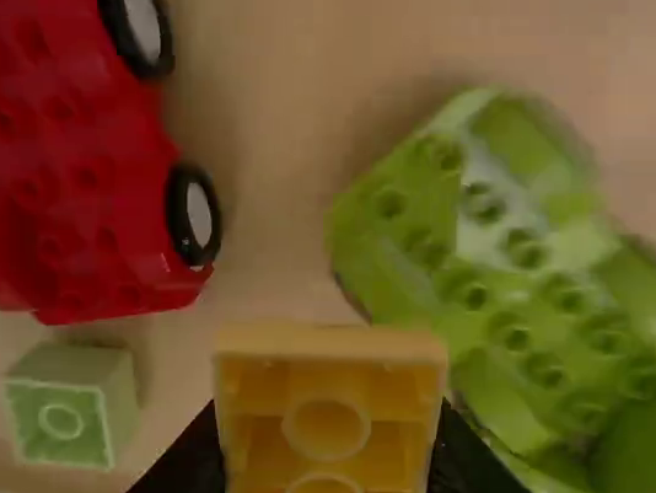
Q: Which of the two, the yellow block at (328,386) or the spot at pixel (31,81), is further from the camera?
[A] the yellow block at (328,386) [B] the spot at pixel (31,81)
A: [B] the spot at pixel (31,81)
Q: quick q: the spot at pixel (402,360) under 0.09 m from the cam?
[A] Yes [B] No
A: [A] Yes
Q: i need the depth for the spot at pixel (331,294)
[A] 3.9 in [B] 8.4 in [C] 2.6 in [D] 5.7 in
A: [D] 5.7 in
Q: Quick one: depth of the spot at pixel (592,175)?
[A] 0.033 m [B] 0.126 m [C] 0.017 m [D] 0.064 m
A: [B] 0.126 m
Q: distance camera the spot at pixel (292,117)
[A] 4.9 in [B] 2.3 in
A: [A] 4.9 in
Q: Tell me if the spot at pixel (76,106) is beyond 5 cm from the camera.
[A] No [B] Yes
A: [B] Yes
